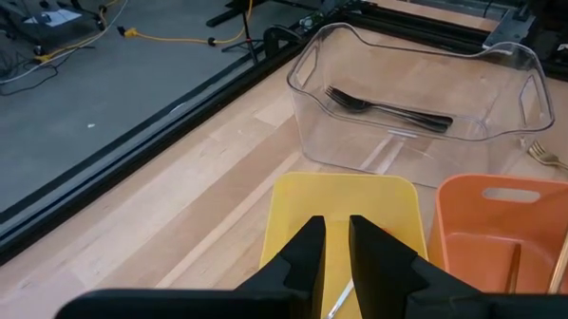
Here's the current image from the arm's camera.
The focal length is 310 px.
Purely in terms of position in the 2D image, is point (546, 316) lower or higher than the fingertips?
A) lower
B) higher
A) lower
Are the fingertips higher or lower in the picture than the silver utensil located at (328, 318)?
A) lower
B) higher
B) higher
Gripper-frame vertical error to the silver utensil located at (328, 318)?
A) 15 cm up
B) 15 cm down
B) 15 cm down
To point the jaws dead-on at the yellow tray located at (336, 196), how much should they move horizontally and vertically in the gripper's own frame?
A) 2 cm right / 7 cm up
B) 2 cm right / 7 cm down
B) 2 cm right / 7 cm down
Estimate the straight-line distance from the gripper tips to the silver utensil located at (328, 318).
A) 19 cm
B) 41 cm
A) 19 cm
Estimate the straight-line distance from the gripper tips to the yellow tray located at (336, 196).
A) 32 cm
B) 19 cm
B) 19 cm
